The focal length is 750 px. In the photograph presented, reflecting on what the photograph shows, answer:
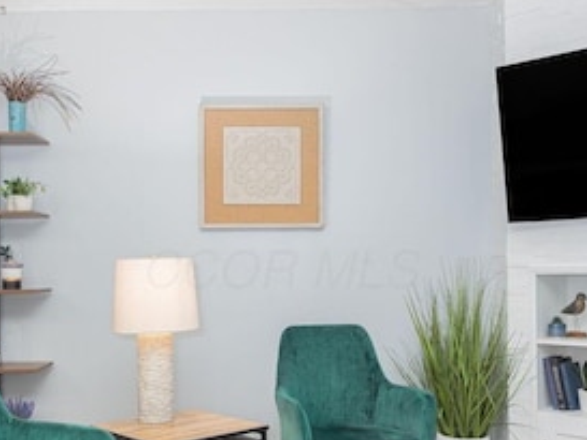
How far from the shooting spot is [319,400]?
337 centimetres

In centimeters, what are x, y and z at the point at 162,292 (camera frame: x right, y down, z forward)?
(-49, 27, 273)

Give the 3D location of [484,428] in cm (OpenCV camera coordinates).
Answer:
(95, 104, 366)

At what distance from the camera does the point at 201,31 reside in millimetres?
4141

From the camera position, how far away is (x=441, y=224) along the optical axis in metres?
4.08

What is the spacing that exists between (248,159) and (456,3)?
140 centimetres

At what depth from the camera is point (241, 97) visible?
4106 millimetres

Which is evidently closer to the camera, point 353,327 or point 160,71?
point 353,327

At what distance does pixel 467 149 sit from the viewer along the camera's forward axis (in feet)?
13.4

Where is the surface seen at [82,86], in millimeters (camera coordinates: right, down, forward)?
(-1156, -724, 4119)

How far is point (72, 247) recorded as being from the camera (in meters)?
4.05

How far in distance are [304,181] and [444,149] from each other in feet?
2.56

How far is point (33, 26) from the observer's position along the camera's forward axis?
4.13 m

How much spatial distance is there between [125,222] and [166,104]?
0.68 m

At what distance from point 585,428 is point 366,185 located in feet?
5.39

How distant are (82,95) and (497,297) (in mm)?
2492

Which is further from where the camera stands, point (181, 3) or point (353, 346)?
point (181, 3)

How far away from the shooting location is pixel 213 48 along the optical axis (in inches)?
163

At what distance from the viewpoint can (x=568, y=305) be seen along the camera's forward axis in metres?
3.80

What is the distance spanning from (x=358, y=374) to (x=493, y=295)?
3.26ft
